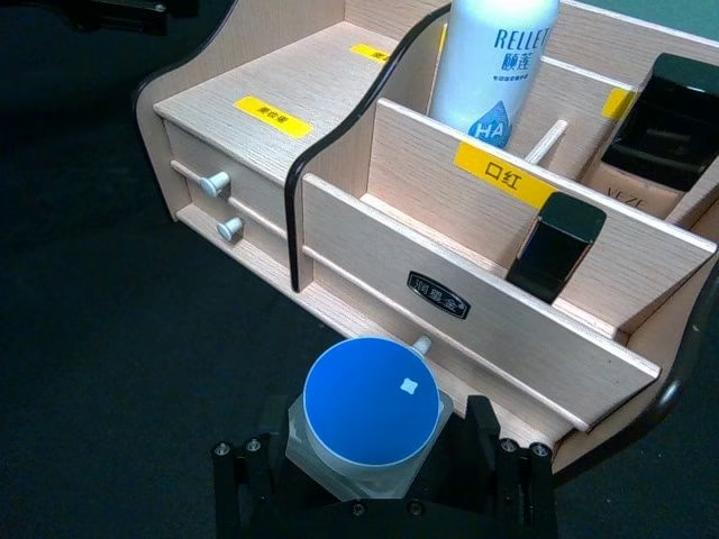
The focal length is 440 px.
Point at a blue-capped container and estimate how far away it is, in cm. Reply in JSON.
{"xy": [371, 398], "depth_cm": 17.2}
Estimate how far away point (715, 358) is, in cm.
25.6
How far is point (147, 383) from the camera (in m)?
0.227
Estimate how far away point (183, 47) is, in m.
0.468
